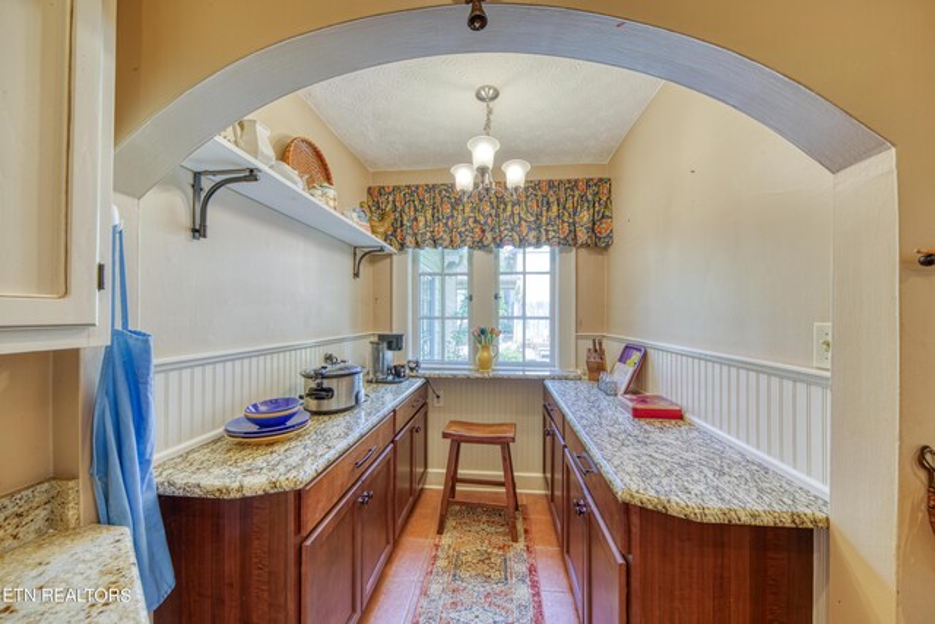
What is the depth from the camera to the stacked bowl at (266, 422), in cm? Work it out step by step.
Edge pixels: (223, 433), (308, 412)
True size parallel to the image plane: about 31.8 cm
Size in the image = sqrt((308 - 223)^2 + (433 - 412)^2) = 88 px
Focal length: about 360 px
Distance from the camera = focal length * true size / size in the image = 360 * 31.8 / 88 = 130.1 cm
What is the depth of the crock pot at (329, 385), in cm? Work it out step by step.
Edge pixels: (301, 396), (365, 396)
True size parallel to the image plane: about 30.5 cm
Size in the image = 365 - 301 = 64 px
Distance from the camera = focal length * true size / size in the image = 360 * 30.5 / 64 = 171.6 cm
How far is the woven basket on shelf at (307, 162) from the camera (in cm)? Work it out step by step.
Edge pixels: (288, 141), (332, 185)
True size parallel to the image plane: about 33.7 cm
Size in the image = sqrt((332 - 288)^2 + (185 - 141)^2) = 62 px
Distance from the camera = focal length * true size / size in the image = 360 * 33.7 / 62 = 195.7 cm
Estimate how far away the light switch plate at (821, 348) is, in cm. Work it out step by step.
Edge pixels: (822, 322), (822, 369)
True size parallel to the image plane: about 12.9 cm
Size in the image = 369 - 322 = 47 px
Distance from the camera = focal length * true size / size in the image = 360 * 12.9 / 47 = 98.8 cm
